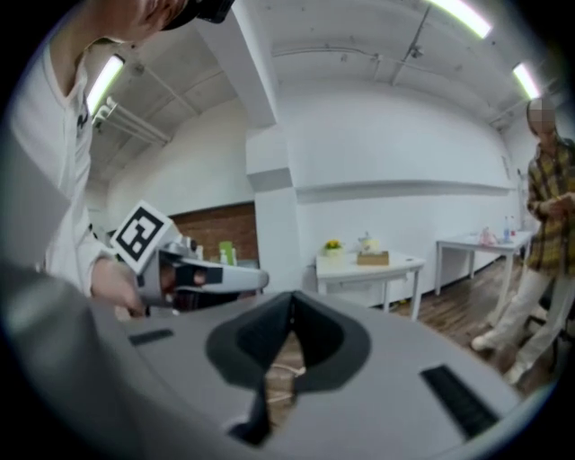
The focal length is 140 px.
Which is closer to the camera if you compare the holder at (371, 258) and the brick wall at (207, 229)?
The holder.

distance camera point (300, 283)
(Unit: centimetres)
123.2 centimetres.

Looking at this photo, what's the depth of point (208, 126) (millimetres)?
1511 millimetres.

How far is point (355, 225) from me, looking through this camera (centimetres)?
133.7 centimetres.

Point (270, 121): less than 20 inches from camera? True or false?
False.

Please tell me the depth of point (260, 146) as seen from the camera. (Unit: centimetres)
115.7 centimetres.

